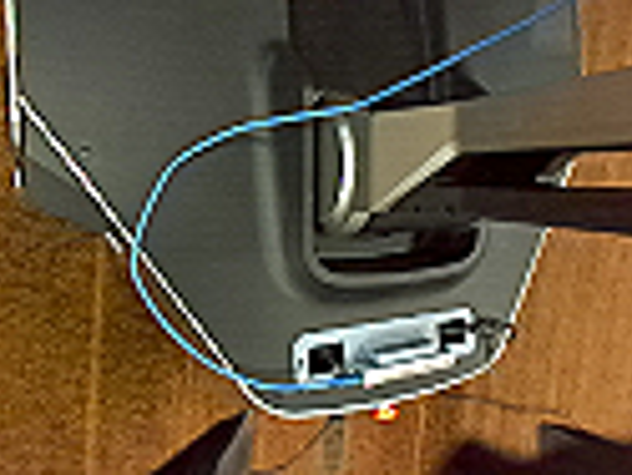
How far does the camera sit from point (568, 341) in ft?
3.65

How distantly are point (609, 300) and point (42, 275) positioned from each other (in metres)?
1.23

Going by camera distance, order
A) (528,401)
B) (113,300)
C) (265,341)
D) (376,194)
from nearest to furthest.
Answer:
1. (376,194)
2. (265,341)
3. (113,300)
4. (528,401)

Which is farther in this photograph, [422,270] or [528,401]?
[528,401]

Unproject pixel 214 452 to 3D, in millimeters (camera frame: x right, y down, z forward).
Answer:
(-23, 49, 105)

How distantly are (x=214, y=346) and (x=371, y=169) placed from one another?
0.668 ft

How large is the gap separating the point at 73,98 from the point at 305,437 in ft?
2.26

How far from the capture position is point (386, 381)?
0.47 metres

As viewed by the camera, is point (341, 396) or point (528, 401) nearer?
point (341, 396)

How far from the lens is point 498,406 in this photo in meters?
1.04

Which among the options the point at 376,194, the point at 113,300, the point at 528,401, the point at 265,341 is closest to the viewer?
the point at 376,194

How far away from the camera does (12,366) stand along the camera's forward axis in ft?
2.10

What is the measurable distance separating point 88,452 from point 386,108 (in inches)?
25.82

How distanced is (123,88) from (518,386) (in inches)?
41.00

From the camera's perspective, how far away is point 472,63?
52.7 cm

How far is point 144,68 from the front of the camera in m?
0.38

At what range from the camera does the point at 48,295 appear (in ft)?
2.12

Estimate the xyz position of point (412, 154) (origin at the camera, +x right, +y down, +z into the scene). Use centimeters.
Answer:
(6.5, -5.7, 31.2)

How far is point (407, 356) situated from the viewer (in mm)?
457

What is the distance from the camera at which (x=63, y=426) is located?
2.212 feet

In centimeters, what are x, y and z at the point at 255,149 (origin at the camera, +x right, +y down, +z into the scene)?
(-5.3, -7.8, 40.5)

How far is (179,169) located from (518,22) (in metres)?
0.45
